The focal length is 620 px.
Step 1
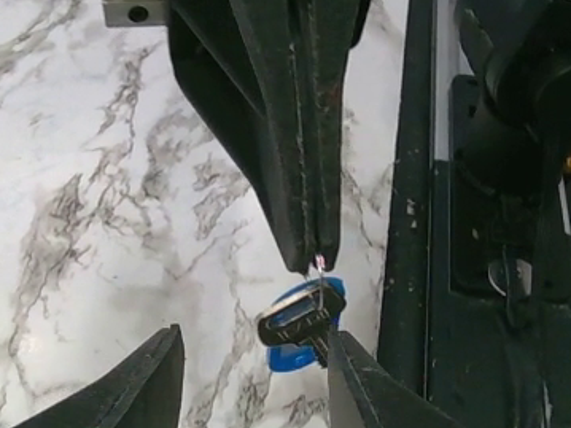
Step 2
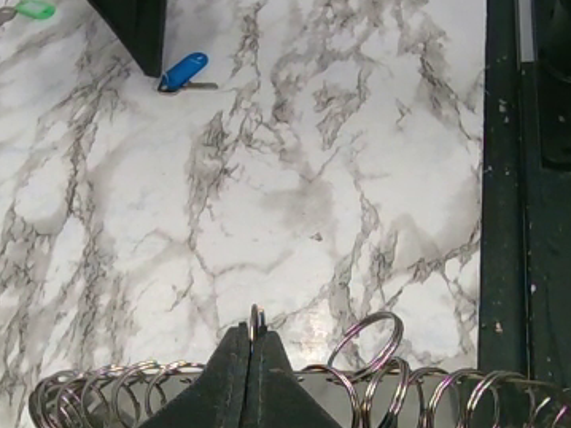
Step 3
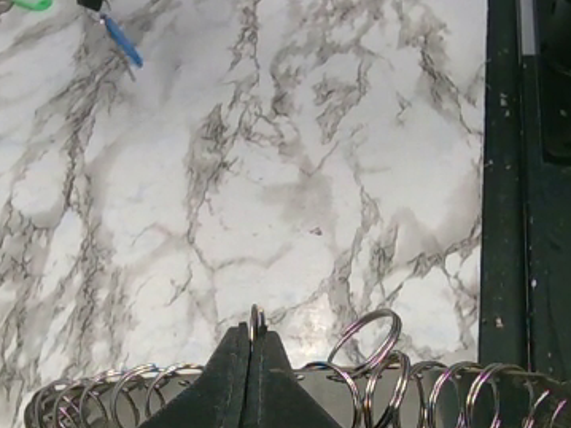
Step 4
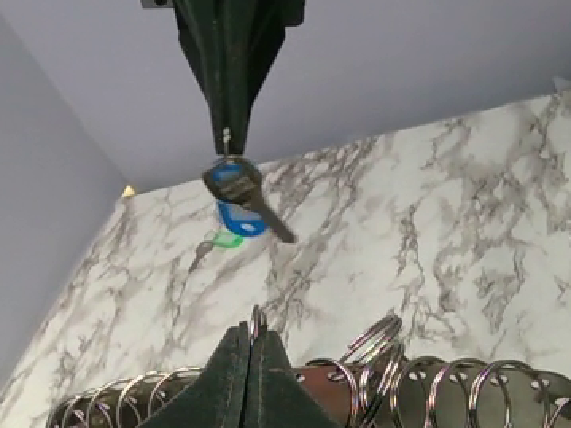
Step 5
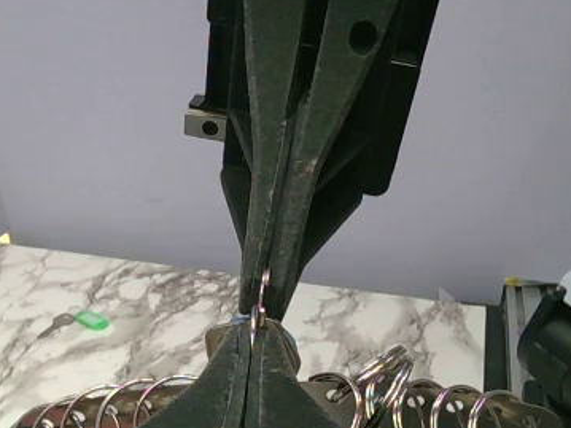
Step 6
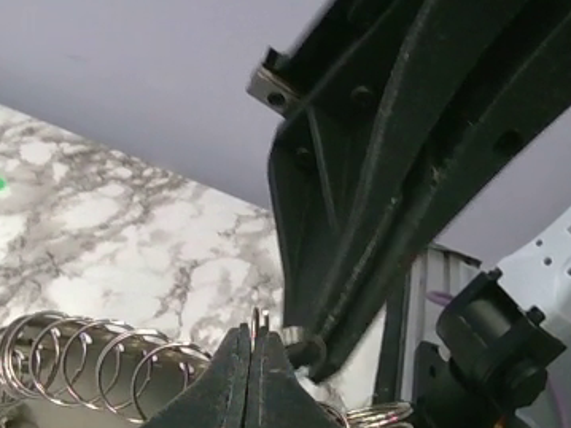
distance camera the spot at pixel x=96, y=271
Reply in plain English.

Maybe 57.9 cm.

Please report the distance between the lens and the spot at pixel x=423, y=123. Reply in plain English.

16.0 cm, roughly.

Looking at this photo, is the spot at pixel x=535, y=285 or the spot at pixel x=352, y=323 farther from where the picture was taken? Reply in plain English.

The spot at pixel x=535, y=285, it's more distant.

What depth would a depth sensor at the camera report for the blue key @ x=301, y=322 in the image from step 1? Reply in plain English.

Roughly 15.0 cm.

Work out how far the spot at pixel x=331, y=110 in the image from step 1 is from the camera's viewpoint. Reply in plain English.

About 14.5 cm.

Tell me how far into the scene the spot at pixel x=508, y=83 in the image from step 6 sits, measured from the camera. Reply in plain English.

15.9 cm, roughly.

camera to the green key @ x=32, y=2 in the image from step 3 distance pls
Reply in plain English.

I'd estimate 64.7 cm.

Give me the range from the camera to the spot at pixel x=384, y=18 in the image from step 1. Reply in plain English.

The depth is 55.2 cm.

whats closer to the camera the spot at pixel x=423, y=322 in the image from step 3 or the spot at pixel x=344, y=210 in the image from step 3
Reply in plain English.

I'd say the spot at pixel x=423, y=322 in the image from step 3.

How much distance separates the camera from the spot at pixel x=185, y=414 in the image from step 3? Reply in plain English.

It's roughly 9.1 cm from the lens.

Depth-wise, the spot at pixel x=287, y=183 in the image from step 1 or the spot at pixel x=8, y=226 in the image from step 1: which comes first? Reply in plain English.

The closer one is the spot at pixel x=287, y=183 in the image from step 1.

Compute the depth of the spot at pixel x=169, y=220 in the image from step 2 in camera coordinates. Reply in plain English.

The camera is 45.8 cm from the spot at pixel x=169, y=220 in the image from step 2.

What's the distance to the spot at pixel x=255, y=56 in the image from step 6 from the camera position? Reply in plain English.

74.2 cm, roughly.

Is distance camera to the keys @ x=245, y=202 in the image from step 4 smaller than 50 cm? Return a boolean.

true

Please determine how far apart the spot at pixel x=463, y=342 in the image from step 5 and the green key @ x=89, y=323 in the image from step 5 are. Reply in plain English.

Roughly 42.7 cm in a straight line.

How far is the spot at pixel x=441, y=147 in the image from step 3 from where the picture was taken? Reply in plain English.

The camera is 45.6 cm from the spot at pixel x=441, y=147 in the image from step 3.

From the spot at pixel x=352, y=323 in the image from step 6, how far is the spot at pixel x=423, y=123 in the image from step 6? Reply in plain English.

Around 5.5 cm.

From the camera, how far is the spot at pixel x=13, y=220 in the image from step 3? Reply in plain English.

About 47.4 cm from the camera.

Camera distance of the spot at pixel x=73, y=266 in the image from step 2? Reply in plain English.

The camera is 44.6 cm from the spot at pixel x=73, y=266 in the image from step 2.

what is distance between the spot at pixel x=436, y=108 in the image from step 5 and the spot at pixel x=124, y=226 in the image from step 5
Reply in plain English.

46.8 cm

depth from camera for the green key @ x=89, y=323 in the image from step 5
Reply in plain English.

Close to 71.9 cm.

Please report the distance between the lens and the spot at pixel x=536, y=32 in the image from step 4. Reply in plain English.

It's roughly 73.3 cm from the lens.

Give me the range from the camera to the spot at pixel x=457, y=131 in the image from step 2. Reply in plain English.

The depth is 47.0 cm.

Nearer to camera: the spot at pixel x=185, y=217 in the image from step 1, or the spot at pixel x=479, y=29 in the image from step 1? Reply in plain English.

Closer: the spot at pixel x=479, y=29 in the image from step 1

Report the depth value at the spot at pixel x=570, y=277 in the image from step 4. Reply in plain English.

Somewhere near 51.5 cm.

